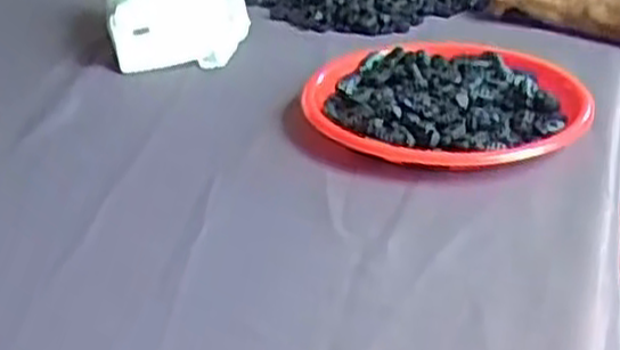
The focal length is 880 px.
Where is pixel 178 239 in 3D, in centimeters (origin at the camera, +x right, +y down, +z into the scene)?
(-8.5, 4.2, 57.1)

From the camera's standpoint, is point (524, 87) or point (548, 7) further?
point (548, 7)

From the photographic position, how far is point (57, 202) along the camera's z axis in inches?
23.60

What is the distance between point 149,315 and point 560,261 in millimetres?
261

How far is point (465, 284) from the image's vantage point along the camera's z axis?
1.763 ft

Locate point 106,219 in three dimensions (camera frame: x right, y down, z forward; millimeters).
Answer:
(-135, 30, 584)

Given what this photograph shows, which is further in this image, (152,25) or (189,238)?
(152,25)

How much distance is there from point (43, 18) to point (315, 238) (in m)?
0.606

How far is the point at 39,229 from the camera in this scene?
21.95 inches

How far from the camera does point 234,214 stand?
1.952 feet

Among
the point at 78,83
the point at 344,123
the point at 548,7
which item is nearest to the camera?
the point at 344,123

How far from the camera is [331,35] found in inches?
36.27

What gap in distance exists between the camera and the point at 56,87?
0.795 m

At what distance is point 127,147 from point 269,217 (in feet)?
0.478

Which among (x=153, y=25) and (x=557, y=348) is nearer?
(x=557, y=348)

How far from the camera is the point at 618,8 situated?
849mm

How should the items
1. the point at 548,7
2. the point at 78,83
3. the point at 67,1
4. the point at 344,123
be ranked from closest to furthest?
the point at 344,123 < the point at 78,83 < the point at 548,7 < the point at 67,1

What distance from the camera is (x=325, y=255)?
0.563 meters

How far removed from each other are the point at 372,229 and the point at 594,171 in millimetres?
184

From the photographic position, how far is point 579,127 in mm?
693

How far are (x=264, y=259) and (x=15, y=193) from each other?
0.183 metres

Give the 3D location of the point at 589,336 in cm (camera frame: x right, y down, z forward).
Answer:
(15.7, 9.1, 49.8)

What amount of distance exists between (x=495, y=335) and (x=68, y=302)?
0.244 metres
